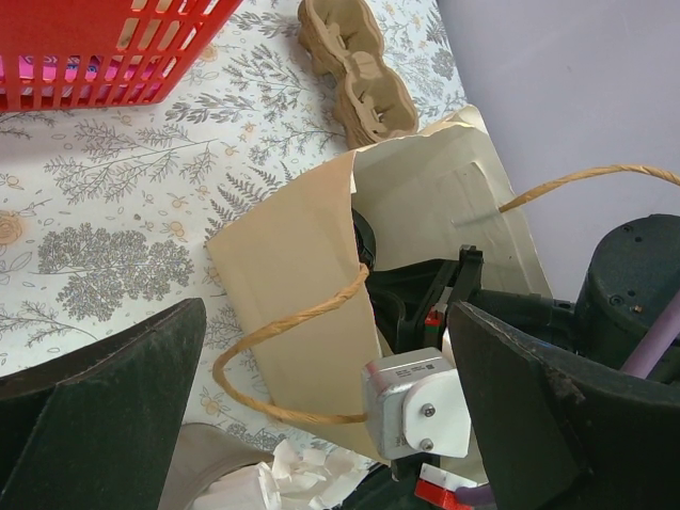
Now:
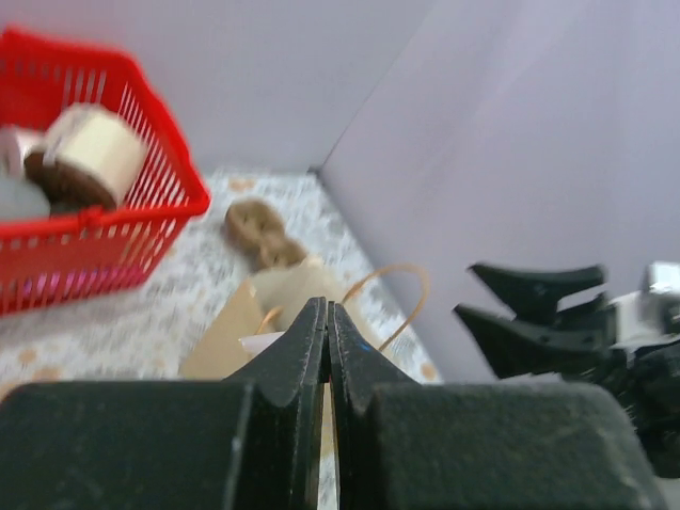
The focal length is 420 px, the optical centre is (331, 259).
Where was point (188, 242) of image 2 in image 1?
[236, 41]
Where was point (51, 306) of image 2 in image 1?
[10, 111]
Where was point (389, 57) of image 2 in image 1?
out of view
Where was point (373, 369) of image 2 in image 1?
on the gripper
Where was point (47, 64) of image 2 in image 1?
out of view
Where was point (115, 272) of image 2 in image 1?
[116, 70]
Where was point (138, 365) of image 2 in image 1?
[145, 228]
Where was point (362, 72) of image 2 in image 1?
out of view
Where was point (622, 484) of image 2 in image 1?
on the gripper
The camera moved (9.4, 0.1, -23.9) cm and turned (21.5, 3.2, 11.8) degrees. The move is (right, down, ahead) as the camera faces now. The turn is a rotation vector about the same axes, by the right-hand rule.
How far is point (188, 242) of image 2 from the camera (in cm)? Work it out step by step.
Match in image 1: (236, 41)
Lens distortion: small
With the camera's turn undone = (236, 41) rotated by (-21.5, -3.2, -11.8) degrees = (198, 236)
Shift in x = 198 - 188 = 10 px
Pixels from centre = 198 - 331 = -133 px
Depth = (focal length * move right - pixels from centre * move ahead) / shift = (420 * 9.4 - (-133) * (-23.9)) / 10 = (3948 - 3178.7) / 10 = 769.3 / 10 = 76.9 cm
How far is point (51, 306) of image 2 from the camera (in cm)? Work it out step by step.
Match in image 1: (10, 111)
Lens distortion: small
With the camera's turn undone = (10, 111) rotated by (-21.5, -3.2, -11.8) degrees = (-26, 341)
Shift in x = -26 - 51 = -77 px
Pixels from centre = -26 - 331 = -357 px
Depth = (focal length * move right - pixels from centre * move ahead) / shift = (420 * 9.4 - (-357) * (-23.9)) / (-77) = (3948 - 8532.3) / (-77) = -4584.3 / (-77) = 59.5 cm
